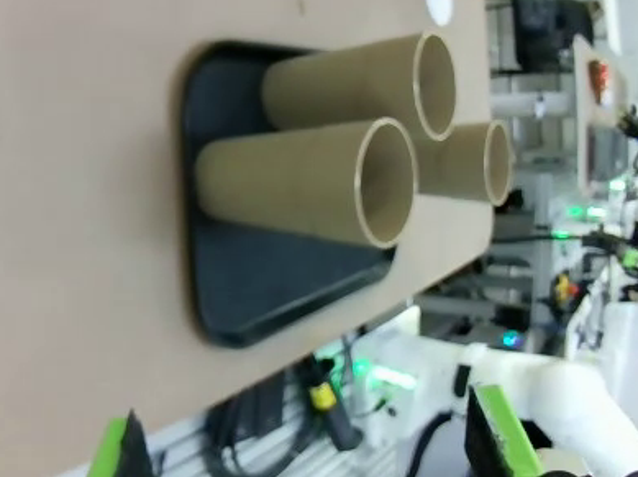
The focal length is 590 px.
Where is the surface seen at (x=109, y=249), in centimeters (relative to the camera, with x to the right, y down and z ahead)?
(-14.8, 1.0, 40.5)

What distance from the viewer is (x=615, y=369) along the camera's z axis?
2110mm

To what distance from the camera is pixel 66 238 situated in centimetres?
37.4

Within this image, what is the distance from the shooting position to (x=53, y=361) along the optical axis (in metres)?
0.372

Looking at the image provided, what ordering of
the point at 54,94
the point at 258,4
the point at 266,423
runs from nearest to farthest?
the point at 54,94 < the point at 258,4 < the point at 266,423

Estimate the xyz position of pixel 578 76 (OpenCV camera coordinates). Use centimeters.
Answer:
(94.9, -56.8, 197.8)

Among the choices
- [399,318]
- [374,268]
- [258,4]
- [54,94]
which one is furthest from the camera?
[399,318]

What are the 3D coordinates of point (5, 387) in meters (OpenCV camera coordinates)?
(-0.199, 0.100, 0.342)

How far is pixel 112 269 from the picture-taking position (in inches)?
16.08

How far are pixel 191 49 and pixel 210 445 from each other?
489mm

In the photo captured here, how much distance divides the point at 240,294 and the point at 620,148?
225.5 cm

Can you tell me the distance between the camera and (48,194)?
360 millimetres

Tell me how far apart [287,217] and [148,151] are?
4.56 inches

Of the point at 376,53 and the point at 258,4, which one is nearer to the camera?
the point at 376,53

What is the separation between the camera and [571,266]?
2.531m

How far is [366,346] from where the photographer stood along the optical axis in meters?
1.013

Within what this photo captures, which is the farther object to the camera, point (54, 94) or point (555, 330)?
point (555, 330)

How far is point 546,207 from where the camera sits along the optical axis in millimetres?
2476

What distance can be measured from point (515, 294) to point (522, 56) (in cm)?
137.2

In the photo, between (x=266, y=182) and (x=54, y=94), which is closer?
(x=54, y=94)

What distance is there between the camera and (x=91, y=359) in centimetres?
39.7

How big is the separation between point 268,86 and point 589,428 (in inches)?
26.13

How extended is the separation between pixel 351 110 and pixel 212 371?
0.248m
